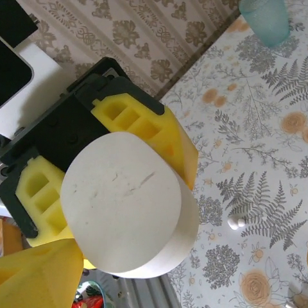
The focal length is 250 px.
The sideways and vertical offset from the gripper's axis to the case seen at (123, 205) is 26 mm left and 18 mm up.
